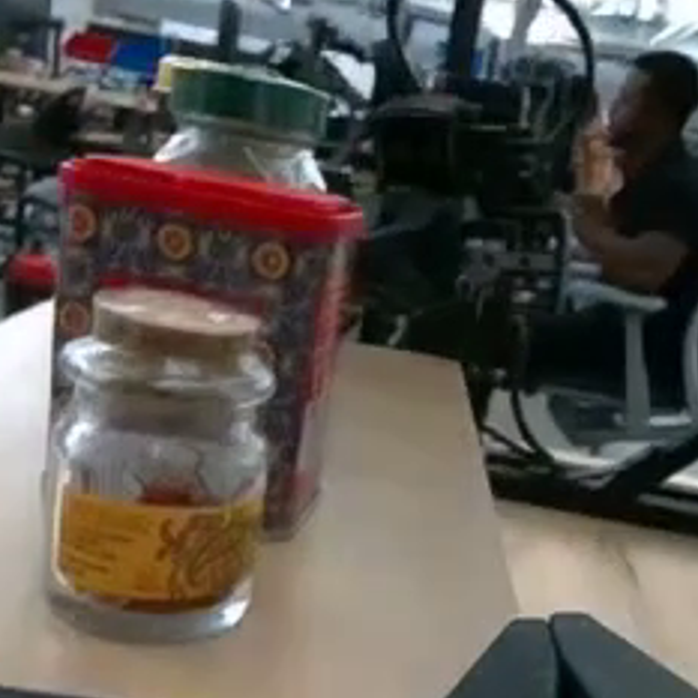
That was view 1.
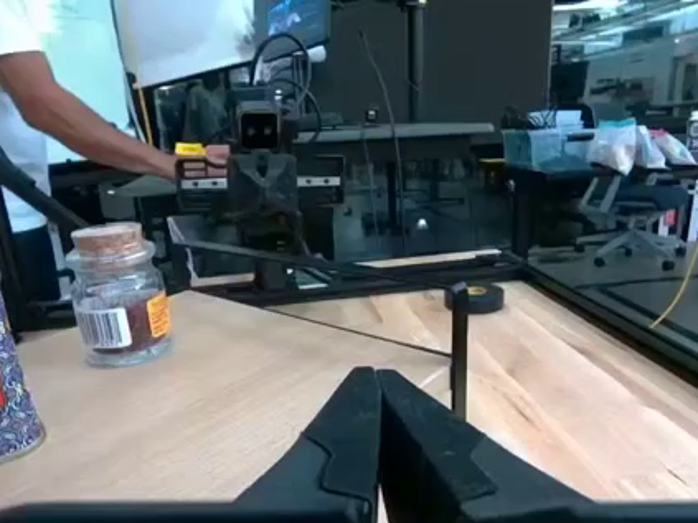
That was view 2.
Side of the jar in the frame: left.
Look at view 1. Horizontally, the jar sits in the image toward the left.
